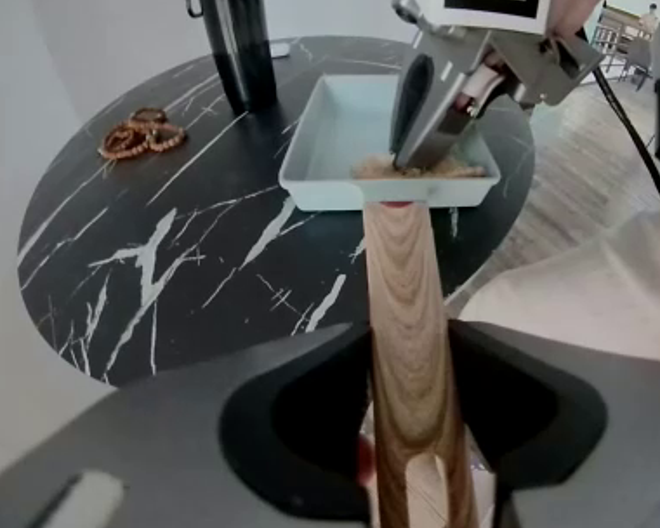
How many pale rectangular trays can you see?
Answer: You can see one pale rectangular tray.
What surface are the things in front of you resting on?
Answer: A round black marble-patterned table
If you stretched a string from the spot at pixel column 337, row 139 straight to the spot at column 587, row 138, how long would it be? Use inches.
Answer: 87.8
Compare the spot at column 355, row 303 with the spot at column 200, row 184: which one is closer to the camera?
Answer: spot at column 355, row 303
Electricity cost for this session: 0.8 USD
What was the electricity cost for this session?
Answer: The electricity cost for this session was 0.8 USD.
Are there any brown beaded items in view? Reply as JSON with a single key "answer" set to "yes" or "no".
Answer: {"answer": "yes"}
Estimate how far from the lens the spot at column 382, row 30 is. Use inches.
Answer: 29.9
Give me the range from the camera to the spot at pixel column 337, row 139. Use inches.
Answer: 10.0
